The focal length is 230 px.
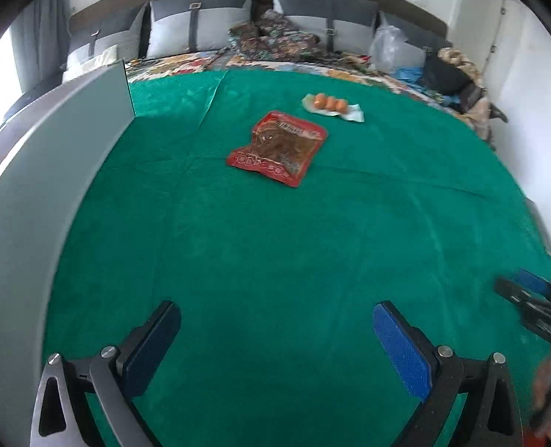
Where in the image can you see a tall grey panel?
(51, 175)

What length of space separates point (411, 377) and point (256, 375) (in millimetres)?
86

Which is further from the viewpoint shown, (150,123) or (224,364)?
(150,123)

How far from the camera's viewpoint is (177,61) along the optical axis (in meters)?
0.716

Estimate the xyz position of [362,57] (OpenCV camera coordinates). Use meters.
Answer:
(0.413, -0.808, 0.822)

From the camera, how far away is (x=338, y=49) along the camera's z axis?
85.7 cm

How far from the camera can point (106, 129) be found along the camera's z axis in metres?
0.206

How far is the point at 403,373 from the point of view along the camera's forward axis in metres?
0.065

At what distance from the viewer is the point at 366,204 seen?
19.5 cm

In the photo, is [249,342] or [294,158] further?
[294,158]

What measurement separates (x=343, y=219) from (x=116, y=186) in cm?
21.8

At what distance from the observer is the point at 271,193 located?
19.2 centimetres

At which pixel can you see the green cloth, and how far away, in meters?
(272, 260), 0.155 meters

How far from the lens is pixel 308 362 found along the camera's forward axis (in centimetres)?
11.6

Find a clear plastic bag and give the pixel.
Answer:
(389,44)

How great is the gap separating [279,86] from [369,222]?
30.1 cm

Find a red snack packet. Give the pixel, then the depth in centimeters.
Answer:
[278,148], 21.8 centimeters

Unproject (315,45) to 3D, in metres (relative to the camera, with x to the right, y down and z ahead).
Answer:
(0.153, -0.701, 0.677)

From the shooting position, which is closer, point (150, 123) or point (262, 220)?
point (262, 220)

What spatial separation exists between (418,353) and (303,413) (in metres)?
0.081

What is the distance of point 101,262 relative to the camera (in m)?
0.139
